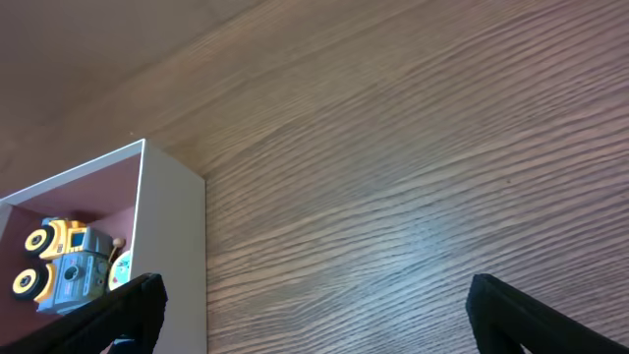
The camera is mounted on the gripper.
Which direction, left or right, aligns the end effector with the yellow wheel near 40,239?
It's left for the yellow wheel near 40,239.
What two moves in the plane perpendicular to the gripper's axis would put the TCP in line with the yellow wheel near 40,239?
Move the gripper 28.5 centimeters left and 12.7 centimeters down.
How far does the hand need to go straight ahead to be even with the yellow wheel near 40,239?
19.9 centimeters forward.
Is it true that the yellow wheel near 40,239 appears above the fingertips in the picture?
Yes.
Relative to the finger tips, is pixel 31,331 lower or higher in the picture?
In the picture, pixel 31,331 appears lower than the finger tips.
